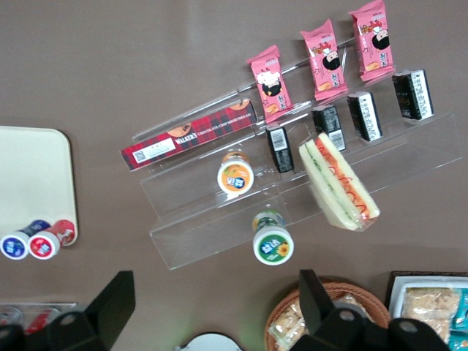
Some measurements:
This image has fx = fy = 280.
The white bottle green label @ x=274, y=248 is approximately 1.7 in in width.
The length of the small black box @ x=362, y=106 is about 3.1 in.
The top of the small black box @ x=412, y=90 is 5.6 in above the table.
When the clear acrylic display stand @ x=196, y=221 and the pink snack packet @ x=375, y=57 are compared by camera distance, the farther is the clear acrylic display stand.
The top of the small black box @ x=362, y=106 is 5.6 in above the table.
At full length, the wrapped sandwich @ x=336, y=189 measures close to 5.9 in.
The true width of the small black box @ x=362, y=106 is 1.4 in.
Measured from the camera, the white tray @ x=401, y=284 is 25.3 in away.
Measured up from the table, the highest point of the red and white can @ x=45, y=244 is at 3.3 in.
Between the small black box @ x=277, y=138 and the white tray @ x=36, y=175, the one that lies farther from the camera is the white tray.
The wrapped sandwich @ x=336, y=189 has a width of 2.6 in.
